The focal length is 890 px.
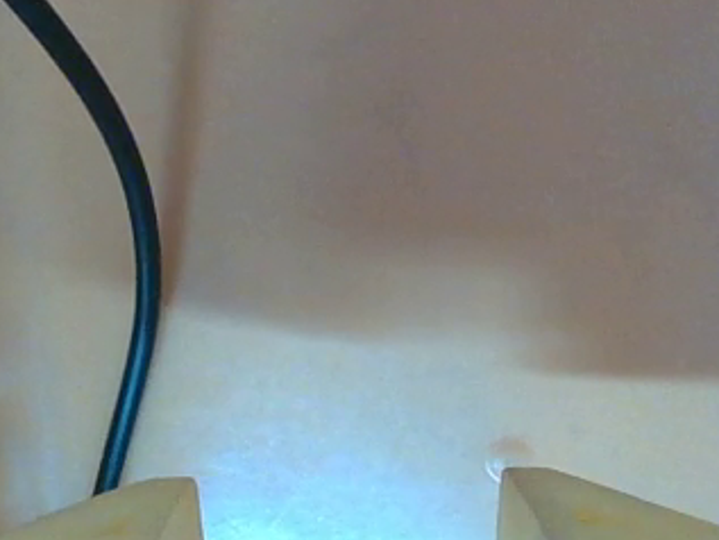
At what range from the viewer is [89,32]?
0.104 m

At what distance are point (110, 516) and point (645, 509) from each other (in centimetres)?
4.9

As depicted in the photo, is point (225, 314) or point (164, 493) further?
point (225, 314)

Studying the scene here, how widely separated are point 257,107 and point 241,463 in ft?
0.155

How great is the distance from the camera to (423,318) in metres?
0.111

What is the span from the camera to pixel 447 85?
0.103 metres

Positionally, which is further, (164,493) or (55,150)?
(55,150)

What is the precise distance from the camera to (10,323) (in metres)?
0.115

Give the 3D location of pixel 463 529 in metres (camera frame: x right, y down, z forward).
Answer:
(0.013, 0.033, 0.119)

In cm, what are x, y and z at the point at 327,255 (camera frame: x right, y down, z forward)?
(-0.4, -0.2, 11.0)

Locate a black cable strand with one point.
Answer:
(103,107)

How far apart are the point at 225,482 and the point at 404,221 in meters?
0.043

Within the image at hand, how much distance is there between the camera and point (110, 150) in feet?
0.352

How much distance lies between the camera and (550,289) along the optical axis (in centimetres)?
10.8

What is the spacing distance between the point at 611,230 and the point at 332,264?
3.4 cm

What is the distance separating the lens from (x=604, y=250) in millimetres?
106

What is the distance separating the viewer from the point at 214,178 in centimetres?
10.9

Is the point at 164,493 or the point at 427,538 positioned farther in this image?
the point at 427,538
